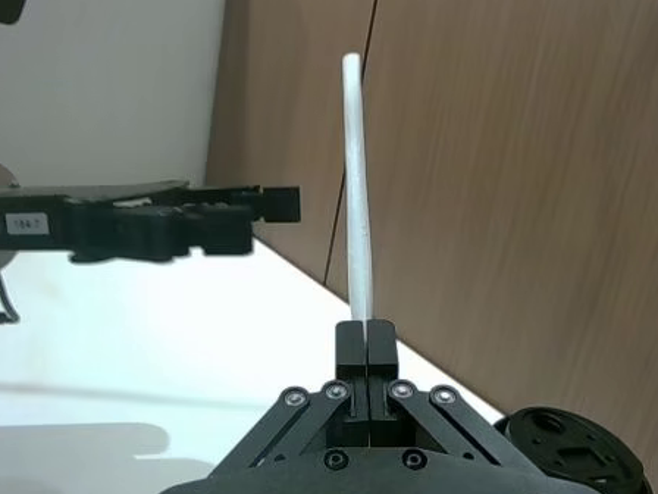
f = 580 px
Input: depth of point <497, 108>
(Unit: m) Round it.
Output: 0.52 m
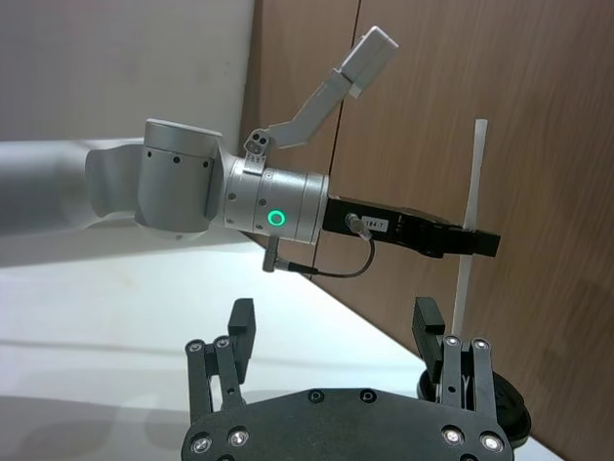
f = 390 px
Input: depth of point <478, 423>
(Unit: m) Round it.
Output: 0.10 m
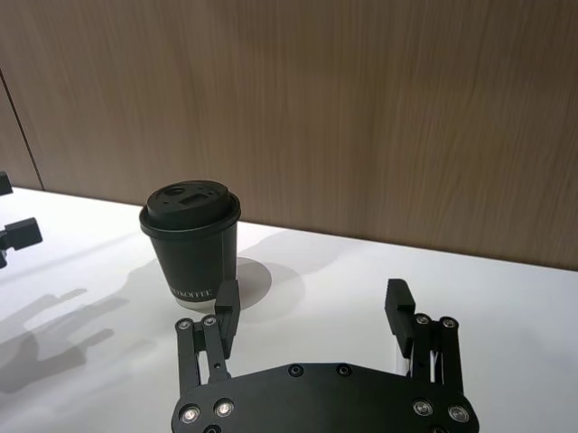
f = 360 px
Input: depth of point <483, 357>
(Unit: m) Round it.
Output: 0.29 m
